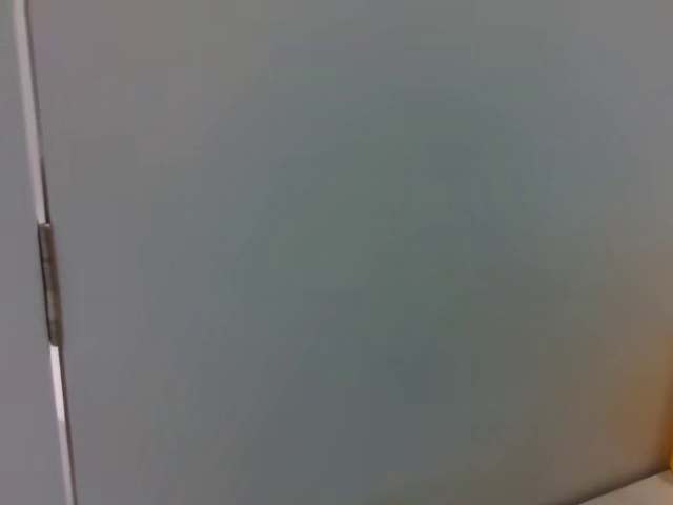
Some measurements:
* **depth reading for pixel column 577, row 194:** 12.8 inches
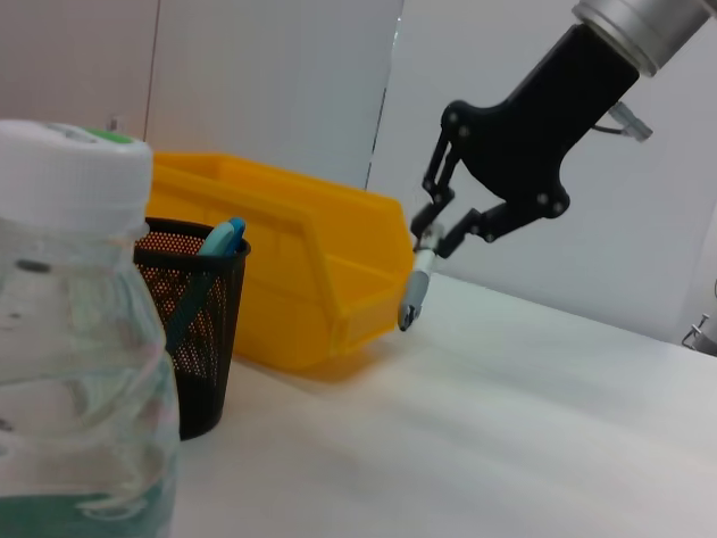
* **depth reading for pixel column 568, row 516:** 15.0 inches
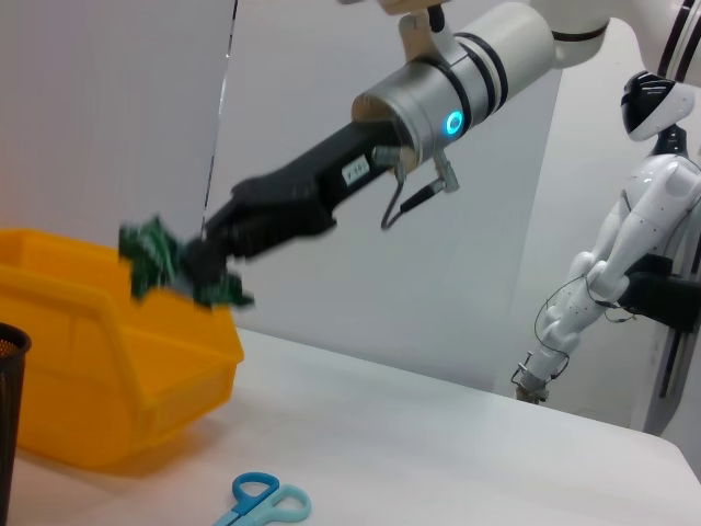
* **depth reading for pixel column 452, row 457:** 22.2 inches
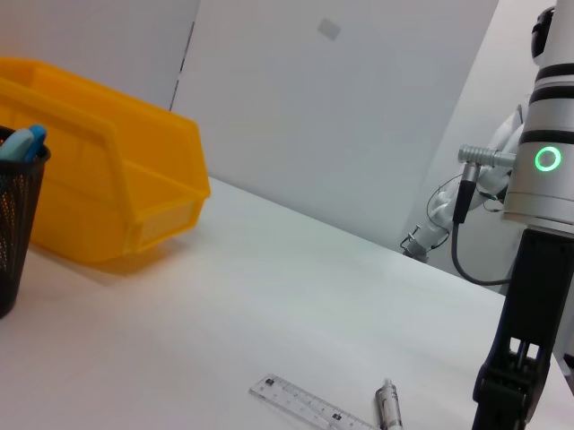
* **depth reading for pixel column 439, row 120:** 30.5 inches
